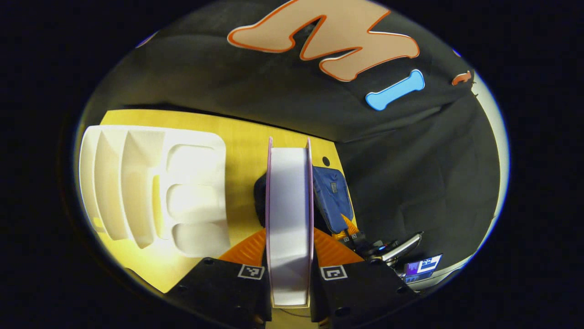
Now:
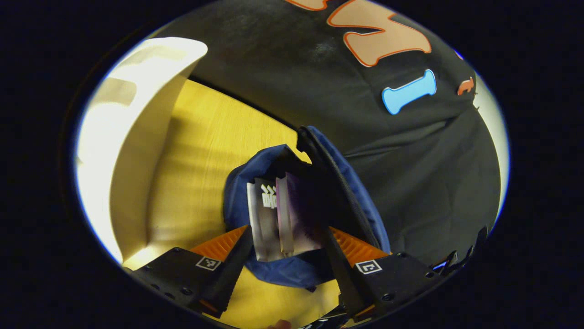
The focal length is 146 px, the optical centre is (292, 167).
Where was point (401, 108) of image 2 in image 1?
[387, 105]
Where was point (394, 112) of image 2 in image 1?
[380, 109]
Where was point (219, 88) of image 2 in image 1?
[225, 115]
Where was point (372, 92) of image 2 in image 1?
[356, 98]
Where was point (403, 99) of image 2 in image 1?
[388, 98]
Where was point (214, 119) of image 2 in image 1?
[230, 144]
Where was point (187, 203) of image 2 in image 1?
[231, 208]
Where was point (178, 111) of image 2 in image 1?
hidden
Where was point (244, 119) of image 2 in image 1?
[252, 136]
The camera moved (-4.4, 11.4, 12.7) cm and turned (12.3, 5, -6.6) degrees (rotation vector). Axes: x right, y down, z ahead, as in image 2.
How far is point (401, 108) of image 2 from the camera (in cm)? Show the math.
In image 1: (387, 105)
Lens distortion: too large to triangulate
Depth by eye ≈ 39.8 cm
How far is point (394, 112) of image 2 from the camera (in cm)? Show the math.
In image 1: (380, 109)
Lens distortion: too large to triangulate
Depth by eye ≈ 42.3 cm
